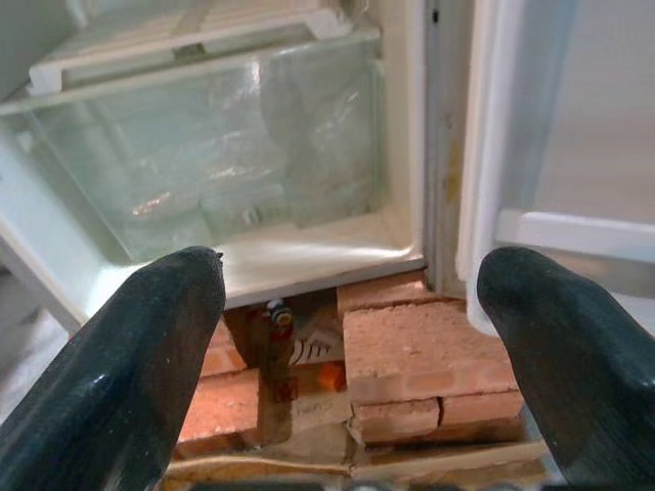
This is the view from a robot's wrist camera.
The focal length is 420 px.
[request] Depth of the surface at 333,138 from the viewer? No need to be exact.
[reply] 47cm.
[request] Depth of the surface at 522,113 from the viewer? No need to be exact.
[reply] 25cm.
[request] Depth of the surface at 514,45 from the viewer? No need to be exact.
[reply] 21cm.
